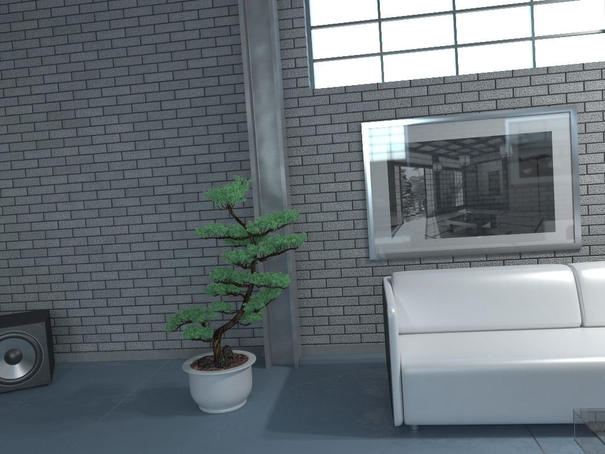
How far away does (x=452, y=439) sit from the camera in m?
2.54

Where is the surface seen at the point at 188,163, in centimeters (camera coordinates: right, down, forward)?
(-88, -49, 404)

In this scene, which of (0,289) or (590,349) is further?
(0,289)

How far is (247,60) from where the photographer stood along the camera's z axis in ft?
12.0

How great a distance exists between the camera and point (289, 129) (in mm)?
3920

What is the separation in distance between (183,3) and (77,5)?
0.85 meters

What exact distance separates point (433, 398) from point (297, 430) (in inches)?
28.9

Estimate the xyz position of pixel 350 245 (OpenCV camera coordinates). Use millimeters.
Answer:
(356, 135, 3927)

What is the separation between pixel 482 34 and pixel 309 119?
1.43 m

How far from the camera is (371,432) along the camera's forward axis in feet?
8.77

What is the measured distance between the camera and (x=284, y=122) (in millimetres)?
3773

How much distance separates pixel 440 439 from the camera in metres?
2.55

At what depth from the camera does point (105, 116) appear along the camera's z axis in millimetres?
4093

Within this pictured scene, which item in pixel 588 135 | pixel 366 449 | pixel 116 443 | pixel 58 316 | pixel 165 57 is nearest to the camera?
pixel 366 449

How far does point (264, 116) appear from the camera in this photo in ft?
12.2

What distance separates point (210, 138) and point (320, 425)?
2261 mm

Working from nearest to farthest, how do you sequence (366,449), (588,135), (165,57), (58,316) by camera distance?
1. (366,449)
2. (588,135)
3. (165,57)
4. (58,316)

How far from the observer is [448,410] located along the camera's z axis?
2.54 m

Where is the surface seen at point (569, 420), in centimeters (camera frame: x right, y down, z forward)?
(126, 91, 247)

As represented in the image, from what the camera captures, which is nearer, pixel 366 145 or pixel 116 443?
pixel 116 443

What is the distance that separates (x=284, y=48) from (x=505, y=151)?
177cm

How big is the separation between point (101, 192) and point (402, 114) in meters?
2.40

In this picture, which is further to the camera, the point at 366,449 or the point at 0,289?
the point at 0,289
